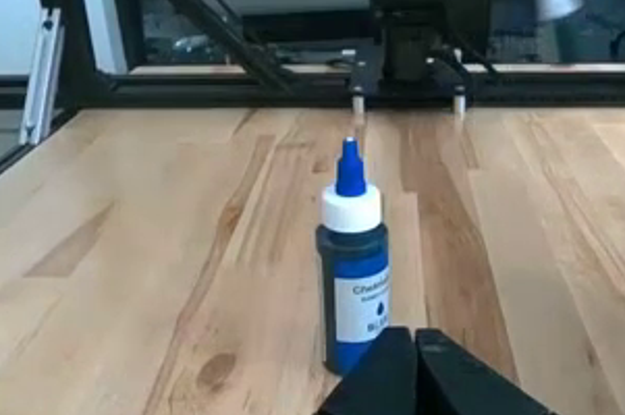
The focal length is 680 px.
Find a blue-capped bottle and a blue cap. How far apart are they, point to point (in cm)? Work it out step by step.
Blue-capped bottle: at (349, 235), depth ≈ 30.4 cm
Blue cap: at (349, 185), depth ≈ 30.2 cm
Gap across the image ≈ 2.2 cm
Depth gap = 30.4 - 30.2 = 0.2 cm
Straight-line distance = √(gap across the image² + depth gap²) = √(2.2² + 0.2²) = 2.2 cm
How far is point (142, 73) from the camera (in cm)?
80.3
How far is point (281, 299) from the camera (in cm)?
40.6
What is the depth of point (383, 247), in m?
0.32
